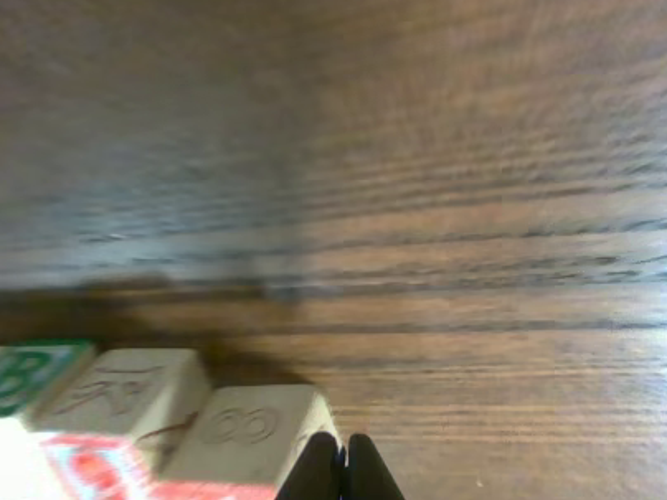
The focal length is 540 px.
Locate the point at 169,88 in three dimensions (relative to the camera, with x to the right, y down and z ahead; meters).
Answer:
(-0.032, -0.031, 0.104)

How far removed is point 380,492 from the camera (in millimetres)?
70

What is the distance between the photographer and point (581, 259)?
97mm

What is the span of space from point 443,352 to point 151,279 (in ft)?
0.23

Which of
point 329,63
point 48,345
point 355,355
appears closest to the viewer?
point 329,63

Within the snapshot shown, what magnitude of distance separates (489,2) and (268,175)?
5.0cm

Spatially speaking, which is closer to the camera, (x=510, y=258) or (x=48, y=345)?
(x=510, y=258)

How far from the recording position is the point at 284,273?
0.384 ft

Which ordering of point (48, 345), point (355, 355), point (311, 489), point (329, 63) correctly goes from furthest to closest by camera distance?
point (48, 345) > point (355, 355) > point (329, 63) > point (311, 489)

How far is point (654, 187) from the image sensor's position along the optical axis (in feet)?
0.29

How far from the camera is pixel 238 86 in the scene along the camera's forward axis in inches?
3.95

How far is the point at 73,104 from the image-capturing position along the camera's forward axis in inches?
4.43

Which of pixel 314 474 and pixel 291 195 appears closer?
pixel 314 474

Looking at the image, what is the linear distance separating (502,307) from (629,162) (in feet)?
0.12

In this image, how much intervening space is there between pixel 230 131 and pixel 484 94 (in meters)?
0.05

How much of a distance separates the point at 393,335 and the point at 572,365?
3.7cm

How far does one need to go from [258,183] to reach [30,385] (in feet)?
0.26

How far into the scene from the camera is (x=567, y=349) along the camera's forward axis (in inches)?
4.17

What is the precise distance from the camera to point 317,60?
0.308 ft

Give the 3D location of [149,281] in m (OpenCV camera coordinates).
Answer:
(-0.044, 0.008, 0.130)

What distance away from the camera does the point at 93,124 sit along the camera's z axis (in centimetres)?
11.3

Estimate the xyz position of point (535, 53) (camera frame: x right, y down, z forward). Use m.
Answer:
(0.032, -0.031, 0.084)

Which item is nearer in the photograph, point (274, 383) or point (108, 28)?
point (108, 28)
